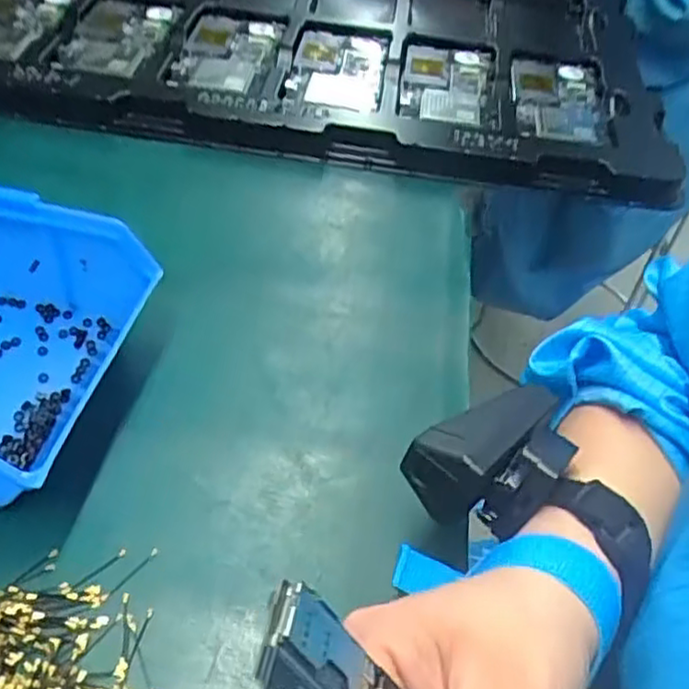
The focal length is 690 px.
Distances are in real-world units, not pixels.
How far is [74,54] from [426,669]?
1.610 ft

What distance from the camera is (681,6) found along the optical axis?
68.1cm

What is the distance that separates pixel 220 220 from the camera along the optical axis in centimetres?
41.7

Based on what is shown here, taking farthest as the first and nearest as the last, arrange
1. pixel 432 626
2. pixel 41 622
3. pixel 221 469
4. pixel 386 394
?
1. pixel 386 394
2. pixel 221 469
3. pixel 41 622
4. pixel 432 626

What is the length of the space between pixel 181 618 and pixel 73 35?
450 millimetres

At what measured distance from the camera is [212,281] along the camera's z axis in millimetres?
390

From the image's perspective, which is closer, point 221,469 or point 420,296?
point 221,469

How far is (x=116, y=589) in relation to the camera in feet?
0.876

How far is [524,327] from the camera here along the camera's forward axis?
4.050 ft

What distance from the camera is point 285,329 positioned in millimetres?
369

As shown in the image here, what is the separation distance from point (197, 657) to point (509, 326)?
1.051m

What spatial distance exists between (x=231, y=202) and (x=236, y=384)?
131mm

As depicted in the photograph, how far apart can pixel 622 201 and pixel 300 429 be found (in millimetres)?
294

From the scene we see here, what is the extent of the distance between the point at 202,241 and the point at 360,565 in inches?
8.52

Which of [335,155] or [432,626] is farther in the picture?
[335,155]

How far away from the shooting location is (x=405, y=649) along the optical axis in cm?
19.1

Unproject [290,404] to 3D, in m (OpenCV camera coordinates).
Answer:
(-0.027, 0.030, 0.345)

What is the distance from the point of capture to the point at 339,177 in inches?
18.21

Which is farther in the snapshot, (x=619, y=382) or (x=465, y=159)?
(x=465, y=159)

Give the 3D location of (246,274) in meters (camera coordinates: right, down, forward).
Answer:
(-0.057, -0.040, 0.395)

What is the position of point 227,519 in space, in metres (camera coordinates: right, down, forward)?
(-0.050, 0.074, 0.293)

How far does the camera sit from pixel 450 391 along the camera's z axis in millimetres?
351

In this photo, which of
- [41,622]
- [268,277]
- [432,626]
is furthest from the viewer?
[268,277]
